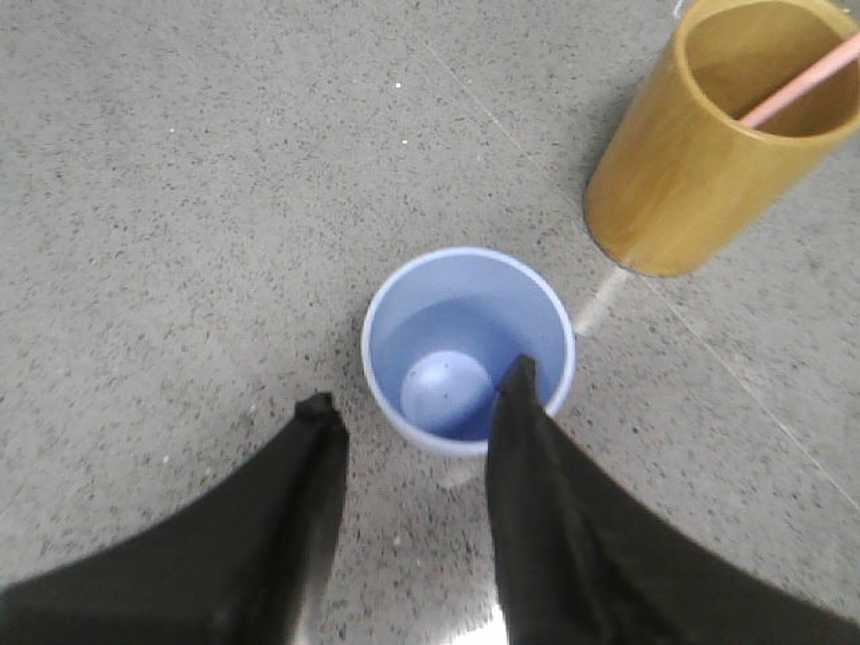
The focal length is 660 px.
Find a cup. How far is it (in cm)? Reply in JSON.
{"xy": [685, 175], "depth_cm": 28.2}
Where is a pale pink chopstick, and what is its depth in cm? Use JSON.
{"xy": [796, 88], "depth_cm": 28.0}
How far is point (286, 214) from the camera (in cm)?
37.5
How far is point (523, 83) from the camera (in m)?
0.411
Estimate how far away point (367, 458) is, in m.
0.329
